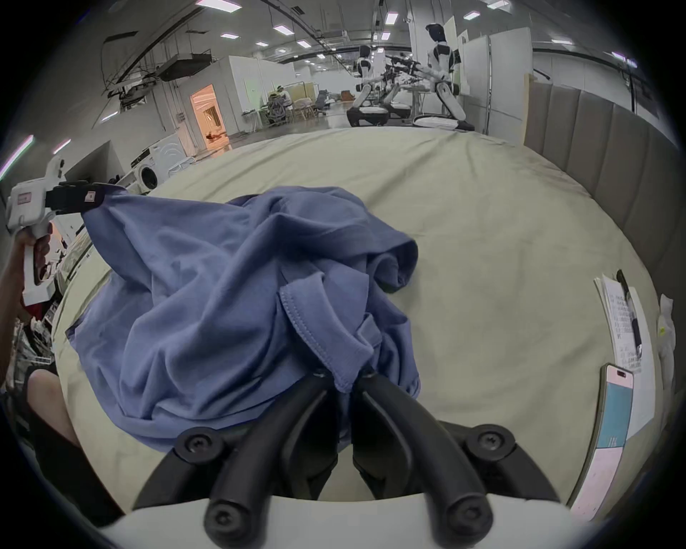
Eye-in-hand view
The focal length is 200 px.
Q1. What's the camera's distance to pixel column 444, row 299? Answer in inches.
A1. About 5.7 inches.

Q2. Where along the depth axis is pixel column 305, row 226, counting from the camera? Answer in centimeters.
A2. About 10.8 centimeters.

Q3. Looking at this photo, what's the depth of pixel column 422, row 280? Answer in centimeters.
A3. About 15.9 centimeters.

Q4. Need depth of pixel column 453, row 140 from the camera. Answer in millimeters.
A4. About 481 millimeters.

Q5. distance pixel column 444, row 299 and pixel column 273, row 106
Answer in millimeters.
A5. About 7194 millimeters.

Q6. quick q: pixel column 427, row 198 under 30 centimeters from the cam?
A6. Yes.

